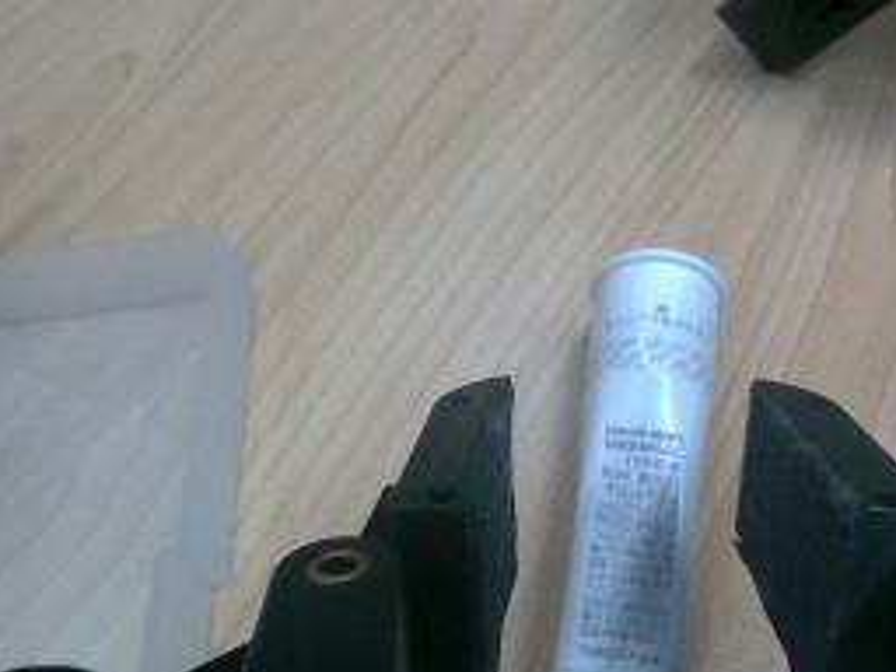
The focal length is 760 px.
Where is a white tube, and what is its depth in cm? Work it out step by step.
Position in the image: (642, 509)
Endpoints: (579, 500), (693, 514)
Size in the image = sqrt((693 - 579)^2 + (514 - 500)^2) = 115 px
Physical size: about 1.8 cm
Distance = focal length * physical size / size in the image = 760 * 1.8 / 115 = 11.9 cm
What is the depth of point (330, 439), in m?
0.154
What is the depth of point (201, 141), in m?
0.201
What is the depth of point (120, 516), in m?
0.149
